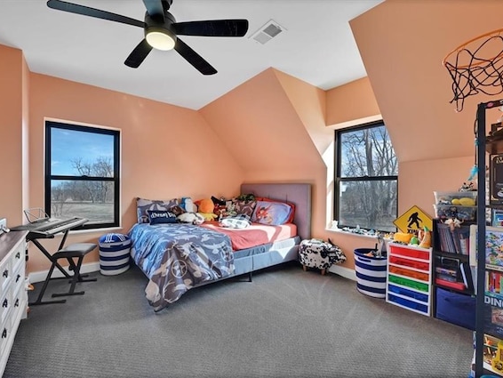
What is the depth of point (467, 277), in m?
2.092
